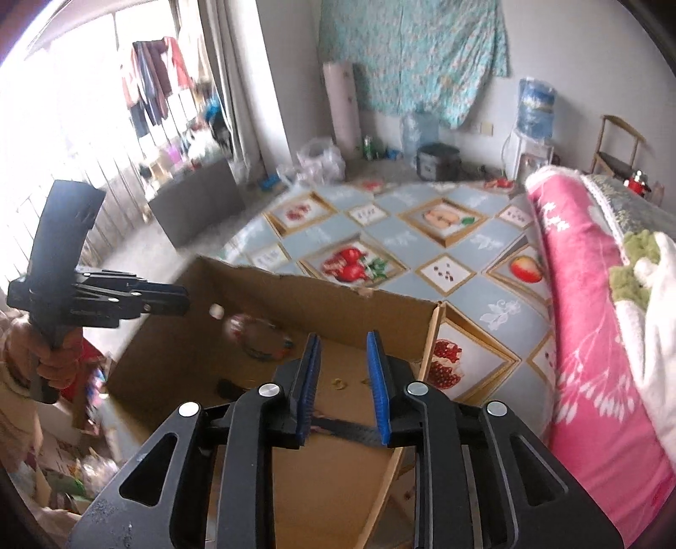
the depth at the spot at pixel 207,298? Reply in plain English. Answer: 12.8 inches, roughly.
Find the distance between the spot at pixel 207,298 and the spot at pixel 377,156. Reply in plain English. Answer: Somewhere around 71.2 inches.
In terms of distance from the camera, does the spot at pixel 420,189 exceed the spot at pixel 530,299? (Y/N) Answer: Y
Give the depth of the spot at pixel 269,312 relative to the camera. Reply in plain English. Answer: Looks like 12.7 inches.
please estimate depth for the spot at pixel 274,163
Reply in plain English. Answer: It's about 67.2 inches away.
is the camera less than 91 inches away from the spot at pixel 377,156
(Y/N) Answer: Y
How far from the spot at pixel 269,312 is the spot at pixel 160,365? Reply in plain English. Answer: It's about 6.6 inches.
the depth at the spot at pixel 160,365? Reply in plain English. Answer: I'd estimate 10.0 inches.
